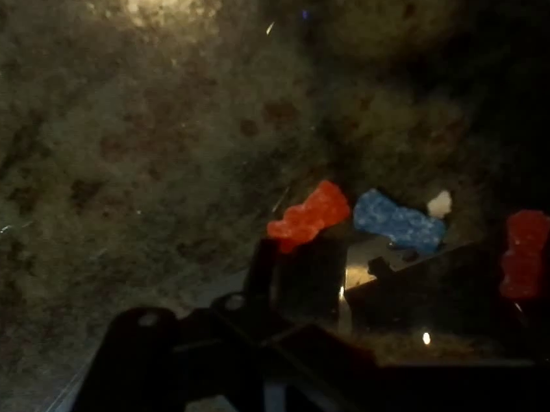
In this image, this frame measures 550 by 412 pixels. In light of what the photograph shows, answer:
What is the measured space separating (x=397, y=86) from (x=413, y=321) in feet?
0.274

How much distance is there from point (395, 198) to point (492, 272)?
4.3cm

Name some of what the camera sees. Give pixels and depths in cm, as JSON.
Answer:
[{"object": "orange-red gummy bear", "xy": [313, 213], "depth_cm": 15.3}, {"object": "blue gummy bear", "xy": [397, 220], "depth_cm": 15.3}, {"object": "dark red gummy bear", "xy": [526, 254], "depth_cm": 14.7}]

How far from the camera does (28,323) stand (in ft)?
0.645

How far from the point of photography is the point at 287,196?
0.159 m

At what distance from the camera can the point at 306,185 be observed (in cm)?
15.7

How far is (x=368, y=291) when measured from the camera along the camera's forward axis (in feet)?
0.547

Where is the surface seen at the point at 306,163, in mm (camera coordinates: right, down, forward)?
(10, -14, 154)

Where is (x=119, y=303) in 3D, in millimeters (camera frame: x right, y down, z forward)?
(-59, 37, 186)

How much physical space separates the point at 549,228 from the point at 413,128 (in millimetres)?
54

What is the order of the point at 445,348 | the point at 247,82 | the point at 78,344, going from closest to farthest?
1. the point at 247,82
2. the point at 445,348
3. the point at 78,344

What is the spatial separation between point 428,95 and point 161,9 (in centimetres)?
8.3

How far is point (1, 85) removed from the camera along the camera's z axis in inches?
6.37

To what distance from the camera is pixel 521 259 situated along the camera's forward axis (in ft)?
0.482

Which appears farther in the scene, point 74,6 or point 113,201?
point 113,201

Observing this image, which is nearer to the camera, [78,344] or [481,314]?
[481,314]

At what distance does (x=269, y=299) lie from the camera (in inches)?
4.99

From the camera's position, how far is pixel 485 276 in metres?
0.157
